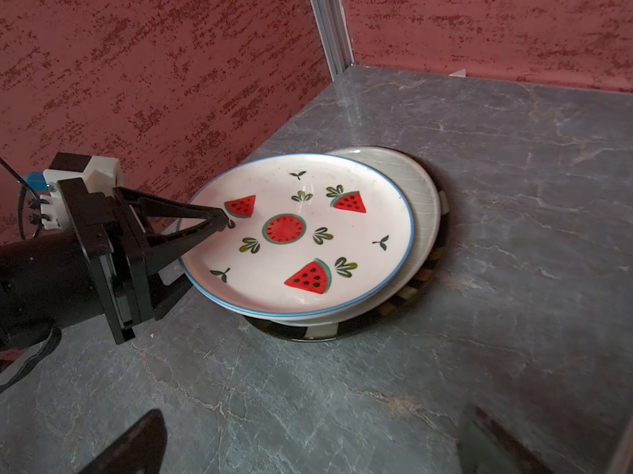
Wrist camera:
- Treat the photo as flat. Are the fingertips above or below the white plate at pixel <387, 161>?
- below
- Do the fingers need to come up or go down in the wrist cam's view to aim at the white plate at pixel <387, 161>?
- up
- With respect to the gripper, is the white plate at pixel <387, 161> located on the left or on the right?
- right
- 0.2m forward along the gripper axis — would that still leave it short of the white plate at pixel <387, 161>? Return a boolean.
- true
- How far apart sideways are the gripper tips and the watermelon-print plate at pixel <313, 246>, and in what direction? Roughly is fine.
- right by 0.01m
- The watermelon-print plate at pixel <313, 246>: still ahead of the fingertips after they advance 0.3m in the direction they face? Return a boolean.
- false
